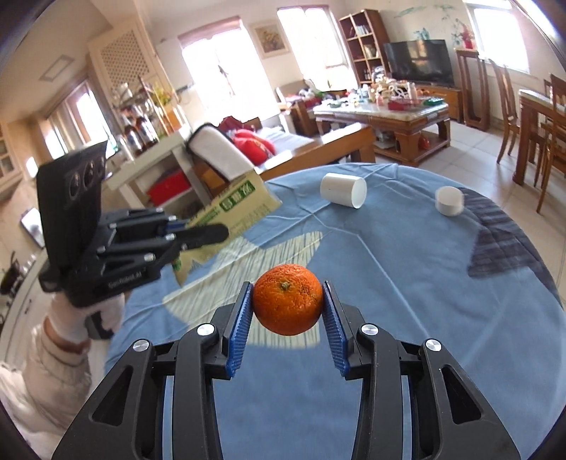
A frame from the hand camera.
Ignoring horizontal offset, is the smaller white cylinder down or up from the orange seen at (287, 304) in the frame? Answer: up
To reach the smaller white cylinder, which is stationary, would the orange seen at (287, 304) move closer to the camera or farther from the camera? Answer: farther
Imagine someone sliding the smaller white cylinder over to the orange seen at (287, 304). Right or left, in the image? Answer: left
